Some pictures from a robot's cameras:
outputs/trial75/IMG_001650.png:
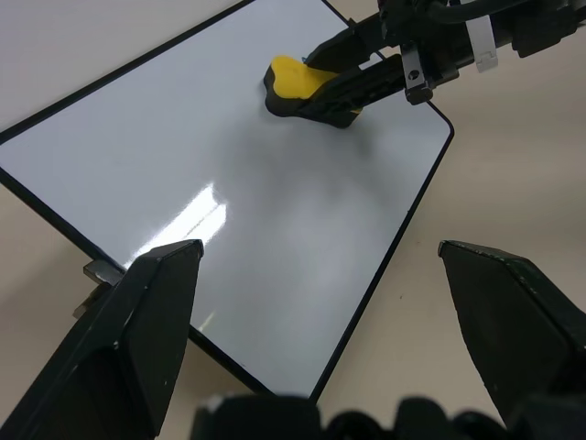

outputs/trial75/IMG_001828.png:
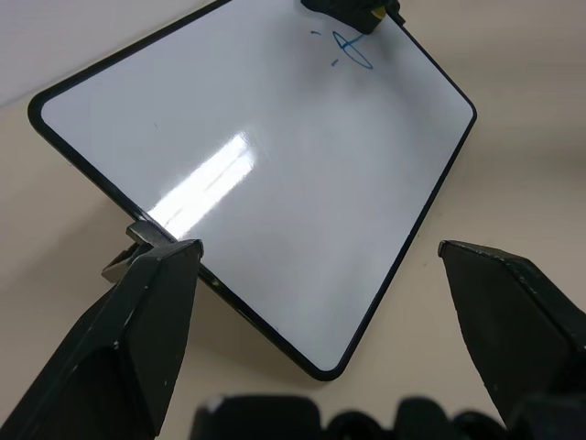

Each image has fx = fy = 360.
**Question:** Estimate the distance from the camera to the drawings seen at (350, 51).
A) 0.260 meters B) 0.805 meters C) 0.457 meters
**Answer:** A

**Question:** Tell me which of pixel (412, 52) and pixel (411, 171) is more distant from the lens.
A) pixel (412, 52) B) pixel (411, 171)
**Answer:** A

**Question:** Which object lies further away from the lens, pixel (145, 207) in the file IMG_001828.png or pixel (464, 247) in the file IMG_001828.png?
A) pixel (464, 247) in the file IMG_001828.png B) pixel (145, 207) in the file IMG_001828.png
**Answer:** B

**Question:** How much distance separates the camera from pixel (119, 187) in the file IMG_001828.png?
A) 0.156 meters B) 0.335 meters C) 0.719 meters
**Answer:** A

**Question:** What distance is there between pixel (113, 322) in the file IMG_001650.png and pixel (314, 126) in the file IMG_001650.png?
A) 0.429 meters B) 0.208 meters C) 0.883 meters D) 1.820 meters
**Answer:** B

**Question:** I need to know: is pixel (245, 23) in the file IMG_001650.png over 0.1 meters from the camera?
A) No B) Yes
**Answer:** B

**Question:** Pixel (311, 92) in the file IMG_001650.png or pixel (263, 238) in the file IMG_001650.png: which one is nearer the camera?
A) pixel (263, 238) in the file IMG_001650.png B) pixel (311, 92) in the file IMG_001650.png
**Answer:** A

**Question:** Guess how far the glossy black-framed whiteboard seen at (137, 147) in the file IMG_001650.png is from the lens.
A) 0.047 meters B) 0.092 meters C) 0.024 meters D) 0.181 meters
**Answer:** D

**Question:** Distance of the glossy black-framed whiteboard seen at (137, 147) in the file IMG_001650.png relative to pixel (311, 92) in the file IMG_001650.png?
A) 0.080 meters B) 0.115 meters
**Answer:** B

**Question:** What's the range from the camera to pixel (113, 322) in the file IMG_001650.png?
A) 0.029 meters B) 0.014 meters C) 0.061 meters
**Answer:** C

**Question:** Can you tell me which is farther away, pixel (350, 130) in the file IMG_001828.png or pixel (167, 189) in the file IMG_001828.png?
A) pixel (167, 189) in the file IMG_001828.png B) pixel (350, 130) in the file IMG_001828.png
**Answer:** B

